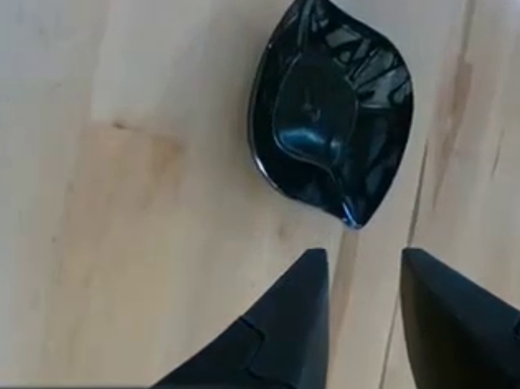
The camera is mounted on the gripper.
the glossy dark mini plate at pixel <330, 116> est. width (cm) ... 8.1
depth of the glossy dark mini plate at pixel <330, 116> (cm) ... 25.0
